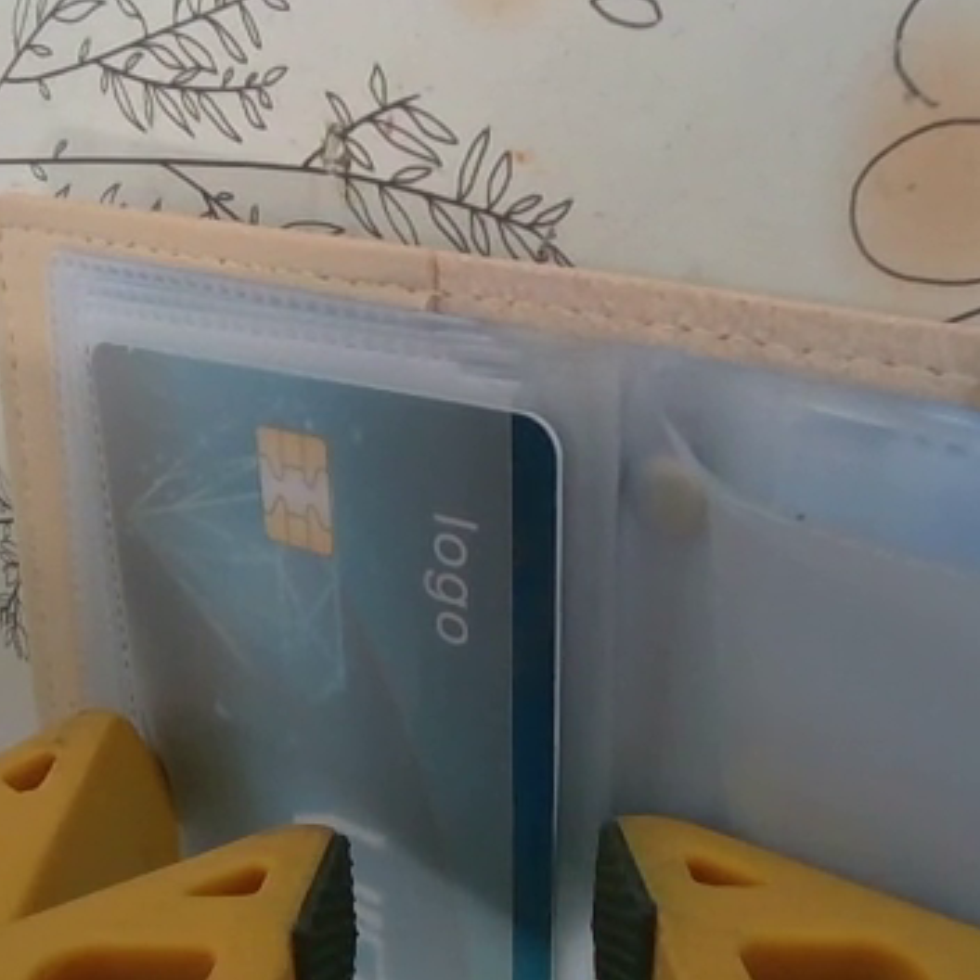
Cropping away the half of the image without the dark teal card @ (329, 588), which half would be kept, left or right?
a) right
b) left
b)
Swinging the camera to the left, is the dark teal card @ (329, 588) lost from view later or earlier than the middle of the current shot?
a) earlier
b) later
b)
